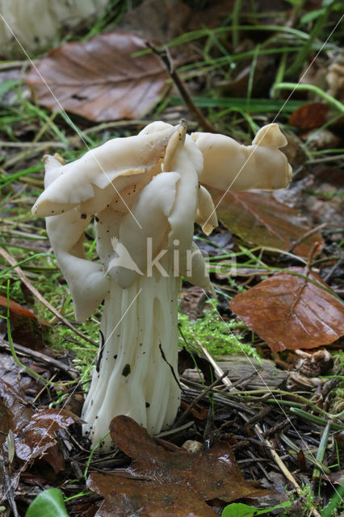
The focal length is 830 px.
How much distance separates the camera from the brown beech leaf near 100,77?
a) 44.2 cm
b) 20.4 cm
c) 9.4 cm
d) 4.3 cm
a)
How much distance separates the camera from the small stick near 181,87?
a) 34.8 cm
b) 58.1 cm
a)
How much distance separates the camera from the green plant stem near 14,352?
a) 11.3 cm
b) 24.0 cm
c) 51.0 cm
b)
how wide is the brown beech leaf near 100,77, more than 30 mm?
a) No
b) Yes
b)
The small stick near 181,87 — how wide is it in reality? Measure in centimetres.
0.3 cm
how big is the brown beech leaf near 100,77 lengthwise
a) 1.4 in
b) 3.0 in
b)
